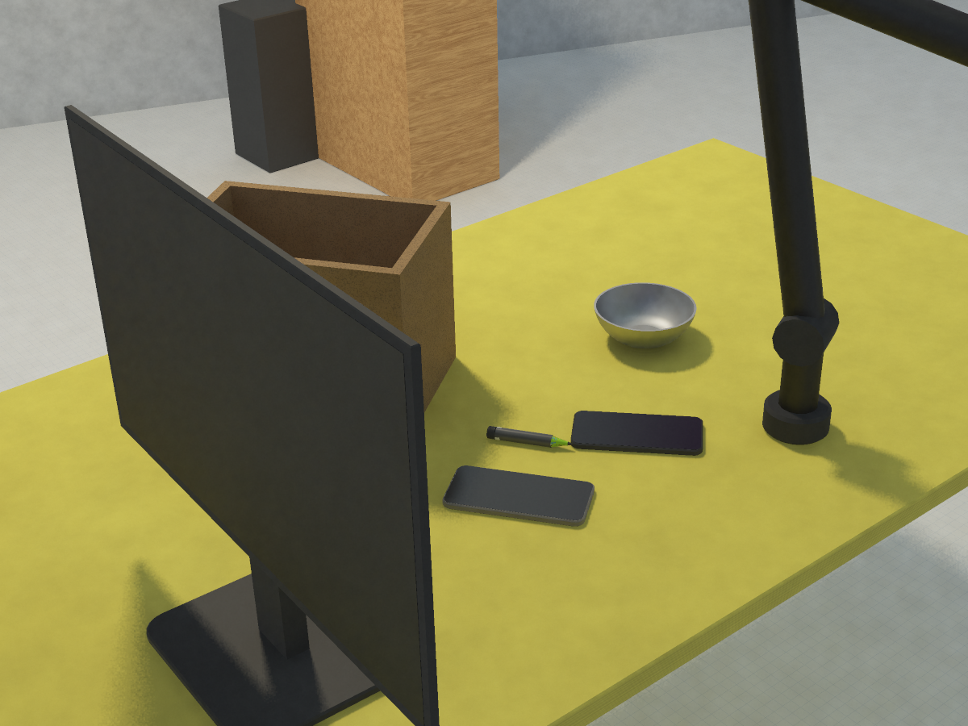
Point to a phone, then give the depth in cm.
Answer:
[519,495], 158.3 cm

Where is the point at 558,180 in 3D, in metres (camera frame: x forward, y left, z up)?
(4.240, -0.221, 0.542)

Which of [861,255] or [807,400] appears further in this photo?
[861,255]

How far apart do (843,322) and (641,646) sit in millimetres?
715

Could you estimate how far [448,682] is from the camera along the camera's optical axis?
52.92 inches

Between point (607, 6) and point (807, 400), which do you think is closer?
point (807, 400)

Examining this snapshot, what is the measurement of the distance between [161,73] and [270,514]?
150.33 inches

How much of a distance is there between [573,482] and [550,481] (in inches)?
1.00

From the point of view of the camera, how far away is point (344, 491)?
109.8cm

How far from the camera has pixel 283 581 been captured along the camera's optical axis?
4.167ft

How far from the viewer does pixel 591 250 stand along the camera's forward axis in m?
2.126

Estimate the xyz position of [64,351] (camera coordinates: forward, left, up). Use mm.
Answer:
(3421, 1004, 28)

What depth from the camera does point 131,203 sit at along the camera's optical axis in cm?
127.4

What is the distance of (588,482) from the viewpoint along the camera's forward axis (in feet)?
5.256

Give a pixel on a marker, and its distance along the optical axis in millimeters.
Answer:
[525,437], 1677 millimeters

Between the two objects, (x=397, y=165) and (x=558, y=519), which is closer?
(x=558, y=519)

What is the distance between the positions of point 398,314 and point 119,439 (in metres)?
0.382

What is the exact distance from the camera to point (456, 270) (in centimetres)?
207.8

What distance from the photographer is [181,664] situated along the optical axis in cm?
135.8
